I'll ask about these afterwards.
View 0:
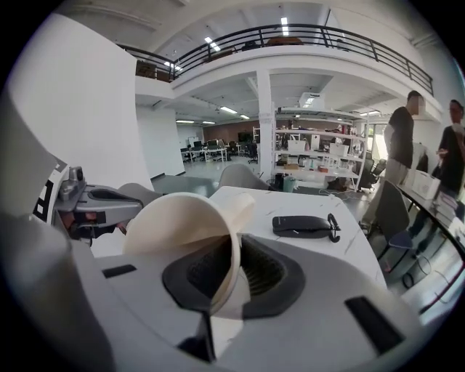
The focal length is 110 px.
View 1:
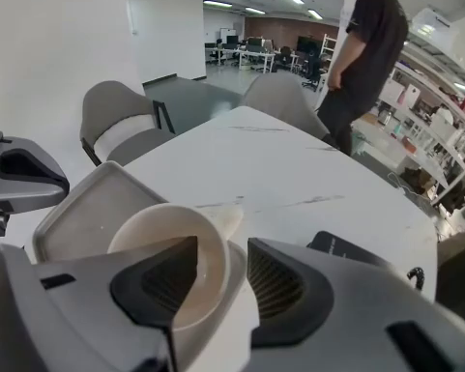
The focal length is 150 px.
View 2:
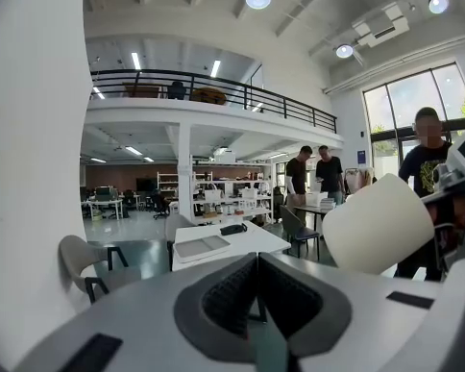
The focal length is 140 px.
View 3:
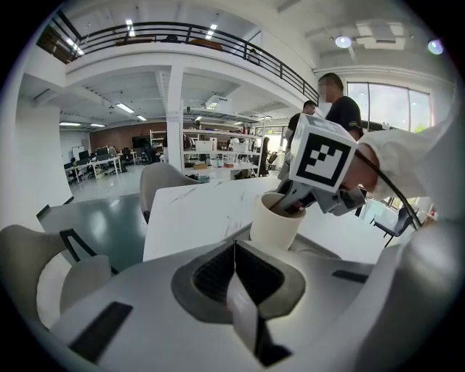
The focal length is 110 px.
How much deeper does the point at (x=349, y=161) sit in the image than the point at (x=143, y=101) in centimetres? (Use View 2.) 167 centimeters
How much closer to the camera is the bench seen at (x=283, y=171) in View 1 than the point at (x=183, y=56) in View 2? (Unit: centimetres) 402 centimeters
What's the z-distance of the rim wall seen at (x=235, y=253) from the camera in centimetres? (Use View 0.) 8 centimeters
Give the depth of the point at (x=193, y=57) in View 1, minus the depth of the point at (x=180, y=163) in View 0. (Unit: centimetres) -143 centimeters
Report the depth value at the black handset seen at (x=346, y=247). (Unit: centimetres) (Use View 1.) 15 centimeters
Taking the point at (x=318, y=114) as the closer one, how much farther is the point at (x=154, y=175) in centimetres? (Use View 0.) 181 centimeters
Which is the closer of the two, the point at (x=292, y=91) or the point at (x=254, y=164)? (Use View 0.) The point at (x=292, y=91)
